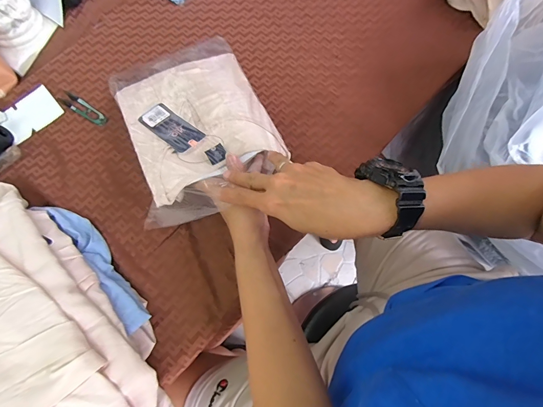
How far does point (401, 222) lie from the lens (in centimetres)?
28.1

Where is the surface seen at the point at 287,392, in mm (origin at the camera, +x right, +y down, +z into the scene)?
(16, 184, 313)

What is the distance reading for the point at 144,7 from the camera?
62.1cm

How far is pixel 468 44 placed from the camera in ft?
1.835

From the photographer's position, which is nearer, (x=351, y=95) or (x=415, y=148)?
(x=351, y=95)

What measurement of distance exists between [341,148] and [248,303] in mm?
289

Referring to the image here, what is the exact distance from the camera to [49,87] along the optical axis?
0.564 meters

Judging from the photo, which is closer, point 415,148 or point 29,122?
point 29,122

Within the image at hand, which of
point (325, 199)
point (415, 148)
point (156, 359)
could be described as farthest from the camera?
point (415, 148)

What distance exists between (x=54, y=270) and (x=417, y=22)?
70.6 centimetres

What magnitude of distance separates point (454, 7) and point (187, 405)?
0.834 meters

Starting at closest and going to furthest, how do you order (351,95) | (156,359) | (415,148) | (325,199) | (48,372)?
(325,199) → (48,372) → (156,359) → (351,95) → (415,148)

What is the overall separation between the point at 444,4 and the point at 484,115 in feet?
0.951

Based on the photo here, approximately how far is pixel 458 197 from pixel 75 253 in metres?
0.460

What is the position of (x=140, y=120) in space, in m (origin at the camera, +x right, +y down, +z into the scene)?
(-0.198, -0.126, 0.488)

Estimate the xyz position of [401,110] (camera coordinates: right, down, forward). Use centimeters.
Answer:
(22.4, -16.0, 55.1)

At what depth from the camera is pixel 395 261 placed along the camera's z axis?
55.3cm

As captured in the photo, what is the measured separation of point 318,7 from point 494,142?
0.402 meters

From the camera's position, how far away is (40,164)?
0.520m

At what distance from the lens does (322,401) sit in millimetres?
321

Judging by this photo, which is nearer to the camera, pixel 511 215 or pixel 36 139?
pixel 511 215

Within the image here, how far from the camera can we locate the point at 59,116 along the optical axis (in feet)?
1.801

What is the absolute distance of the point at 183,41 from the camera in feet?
1.959
